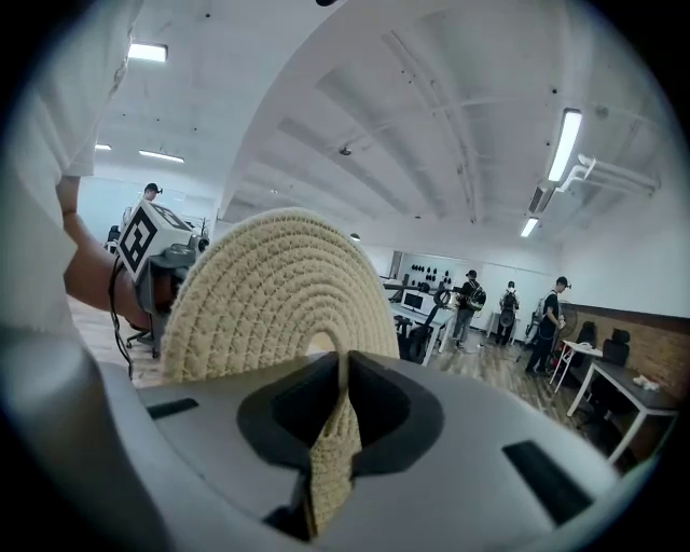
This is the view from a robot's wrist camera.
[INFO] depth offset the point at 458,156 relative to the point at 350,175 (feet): -5.7
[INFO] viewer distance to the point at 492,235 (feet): 13.0
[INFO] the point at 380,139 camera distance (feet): 7.8
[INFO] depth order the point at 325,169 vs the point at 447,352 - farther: point at 325,169
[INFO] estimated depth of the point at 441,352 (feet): 8.2
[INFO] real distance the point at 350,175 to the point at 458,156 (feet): 8.6
